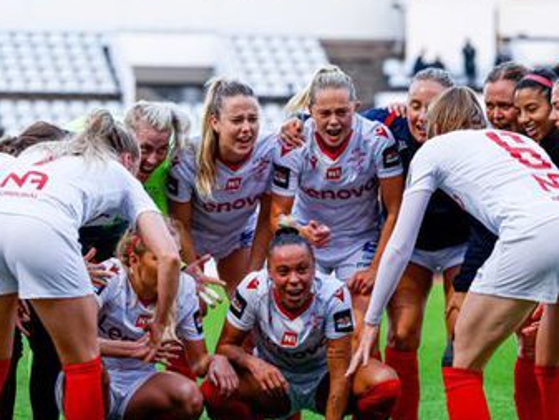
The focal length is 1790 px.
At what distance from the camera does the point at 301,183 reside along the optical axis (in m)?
8.98

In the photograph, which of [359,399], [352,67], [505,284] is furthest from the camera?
[352,67]

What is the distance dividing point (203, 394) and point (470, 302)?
1723mm

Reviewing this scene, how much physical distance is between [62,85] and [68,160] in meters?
38.5

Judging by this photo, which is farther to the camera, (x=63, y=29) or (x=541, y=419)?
(x=63, y=29)

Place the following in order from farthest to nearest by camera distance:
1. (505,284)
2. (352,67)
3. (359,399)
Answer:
(352,67) > (359,399) > (505,284)

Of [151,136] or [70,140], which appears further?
[151,136]

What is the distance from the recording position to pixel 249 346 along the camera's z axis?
8.45 meters

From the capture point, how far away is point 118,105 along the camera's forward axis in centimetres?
4546

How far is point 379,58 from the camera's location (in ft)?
158

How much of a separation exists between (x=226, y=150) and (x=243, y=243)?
0.88m

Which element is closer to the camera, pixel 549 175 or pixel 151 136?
pixel 549 175

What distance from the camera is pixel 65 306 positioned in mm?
6965

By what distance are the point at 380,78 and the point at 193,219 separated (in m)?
37.7

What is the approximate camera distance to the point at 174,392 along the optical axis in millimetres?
8101

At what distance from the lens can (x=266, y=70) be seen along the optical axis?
4611cm

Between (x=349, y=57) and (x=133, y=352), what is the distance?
40733mm

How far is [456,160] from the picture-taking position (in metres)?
7.04

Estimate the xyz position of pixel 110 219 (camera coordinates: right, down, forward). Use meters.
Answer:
(-0.77, 0.04, 8.09)

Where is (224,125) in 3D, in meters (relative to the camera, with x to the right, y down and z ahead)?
(-0.27, -0.41, 8.68)

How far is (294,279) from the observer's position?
7.98m

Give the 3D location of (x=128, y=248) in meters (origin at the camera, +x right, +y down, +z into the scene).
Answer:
(-0.70, 0.18, 8.32)

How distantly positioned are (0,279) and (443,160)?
1.81m
